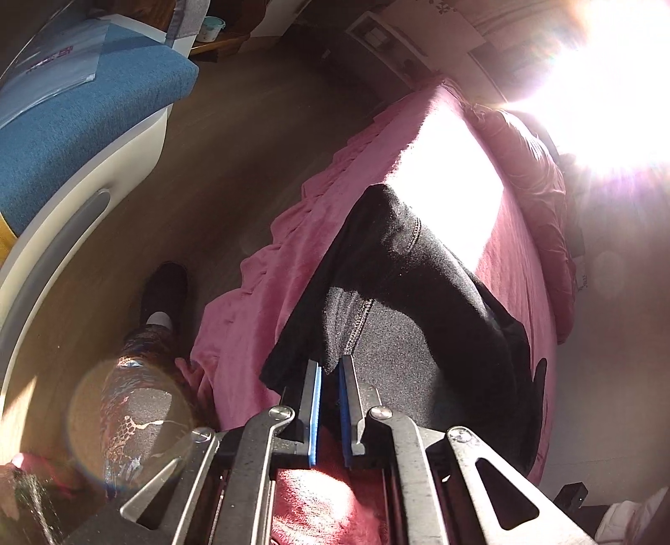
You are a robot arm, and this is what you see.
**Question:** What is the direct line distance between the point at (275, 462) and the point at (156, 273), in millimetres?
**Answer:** 560 mm

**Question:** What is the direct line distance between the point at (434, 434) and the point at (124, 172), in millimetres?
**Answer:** 557 mm

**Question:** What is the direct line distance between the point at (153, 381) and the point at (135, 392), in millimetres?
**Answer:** 32 mm

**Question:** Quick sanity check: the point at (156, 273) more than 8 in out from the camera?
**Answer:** yes

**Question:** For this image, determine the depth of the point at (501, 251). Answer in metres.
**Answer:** 0.455 m

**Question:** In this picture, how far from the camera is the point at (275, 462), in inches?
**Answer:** 2.5 in

